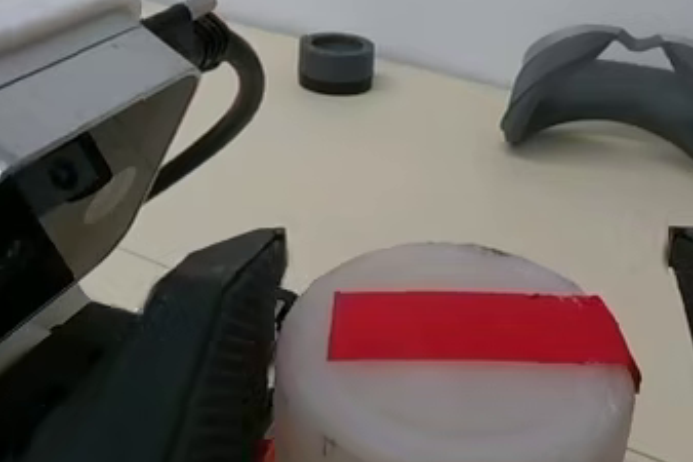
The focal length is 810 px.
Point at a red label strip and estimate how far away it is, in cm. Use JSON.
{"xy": [536, 329], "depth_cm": 9.4}
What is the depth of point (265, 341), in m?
0.090
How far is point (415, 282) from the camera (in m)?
0.101
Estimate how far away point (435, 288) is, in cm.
10.0
